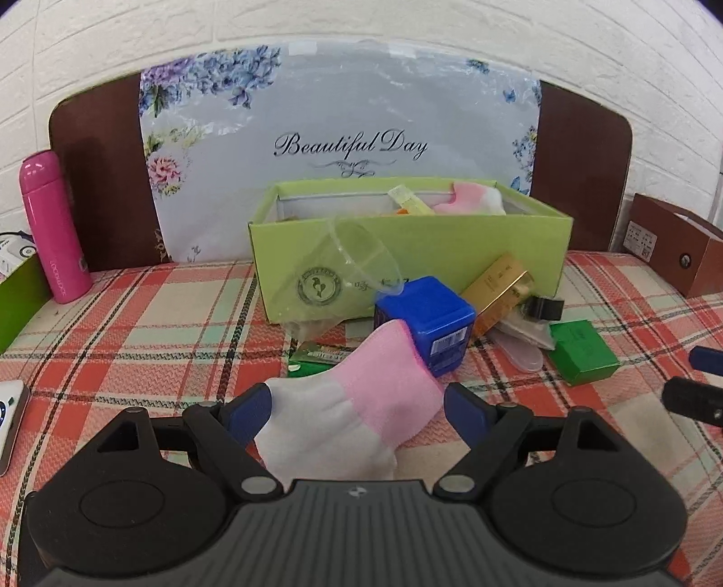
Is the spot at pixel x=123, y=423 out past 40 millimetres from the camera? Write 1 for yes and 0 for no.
1

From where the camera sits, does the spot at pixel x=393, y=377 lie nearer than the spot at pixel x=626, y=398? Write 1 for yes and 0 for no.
1

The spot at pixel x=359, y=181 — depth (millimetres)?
369 millimetres

